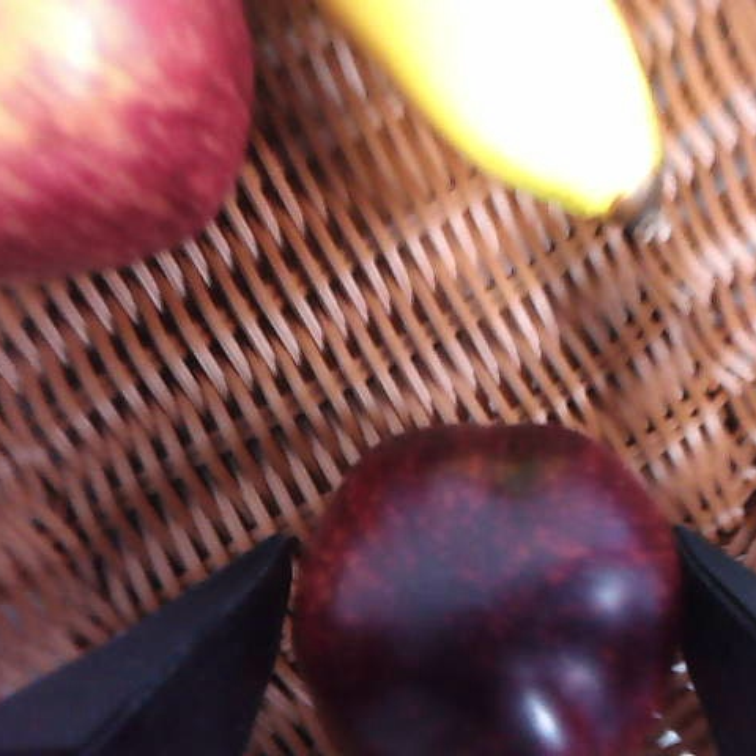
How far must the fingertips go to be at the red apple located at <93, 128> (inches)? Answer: Around 3.3 in
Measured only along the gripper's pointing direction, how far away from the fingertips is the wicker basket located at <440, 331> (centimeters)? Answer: Around 4.0 cm
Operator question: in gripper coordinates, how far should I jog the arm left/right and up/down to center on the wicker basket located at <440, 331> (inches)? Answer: 0.4 in left / 1.1 in up
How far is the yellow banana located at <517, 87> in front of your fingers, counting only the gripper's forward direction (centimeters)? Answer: Around 1.7 cm
